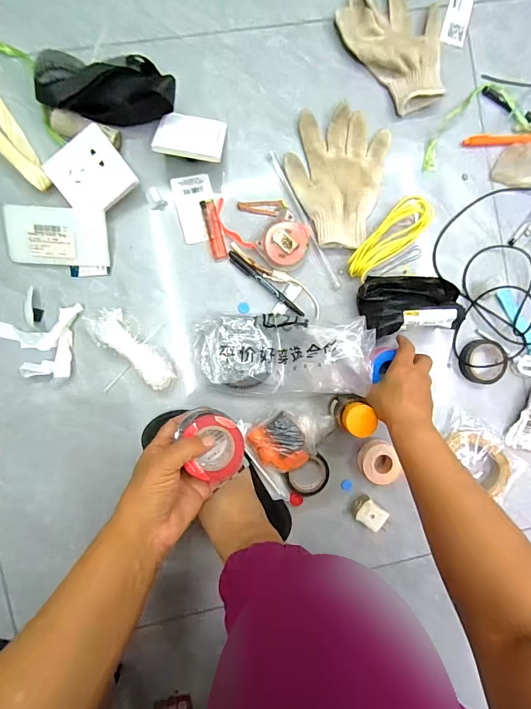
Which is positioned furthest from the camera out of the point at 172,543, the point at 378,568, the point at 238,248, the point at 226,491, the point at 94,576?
the point at 378,568

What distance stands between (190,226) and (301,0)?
377mm

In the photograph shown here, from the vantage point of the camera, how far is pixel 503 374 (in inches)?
22.57

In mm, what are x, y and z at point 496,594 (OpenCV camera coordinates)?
(186, 193, 291)

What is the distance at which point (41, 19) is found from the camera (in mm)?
499

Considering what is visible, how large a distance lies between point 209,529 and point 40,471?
0.281 meters

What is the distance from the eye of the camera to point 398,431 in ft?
1.365

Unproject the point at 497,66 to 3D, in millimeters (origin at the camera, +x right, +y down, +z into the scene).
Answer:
(364, -452, 569)

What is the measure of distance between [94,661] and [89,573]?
5.9 centimetres

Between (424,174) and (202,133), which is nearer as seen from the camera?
(202,133)

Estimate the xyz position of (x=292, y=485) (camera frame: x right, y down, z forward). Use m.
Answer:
(0.040, 0.196, 0.542)

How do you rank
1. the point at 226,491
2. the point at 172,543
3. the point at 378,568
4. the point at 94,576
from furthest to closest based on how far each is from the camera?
the point at 378,568, the point at 226,491, the point at 172,543, the point at 94,576

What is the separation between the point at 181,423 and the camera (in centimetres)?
38.4

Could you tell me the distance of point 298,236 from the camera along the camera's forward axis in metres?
0.514

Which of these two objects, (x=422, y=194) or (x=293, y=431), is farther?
(x=422, y=194)

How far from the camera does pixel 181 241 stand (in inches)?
20.72

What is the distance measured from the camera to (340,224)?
0.535 metres

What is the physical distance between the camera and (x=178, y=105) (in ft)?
1.700

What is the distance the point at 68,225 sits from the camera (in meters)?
0.493

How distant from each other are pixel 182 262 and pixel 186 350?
12.9cm

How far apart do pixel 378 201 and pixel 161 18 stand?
402mm

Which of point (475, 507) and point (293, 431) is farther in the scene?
point (293, 431)

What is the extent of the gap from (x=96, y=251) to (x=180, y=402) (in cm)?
24.6
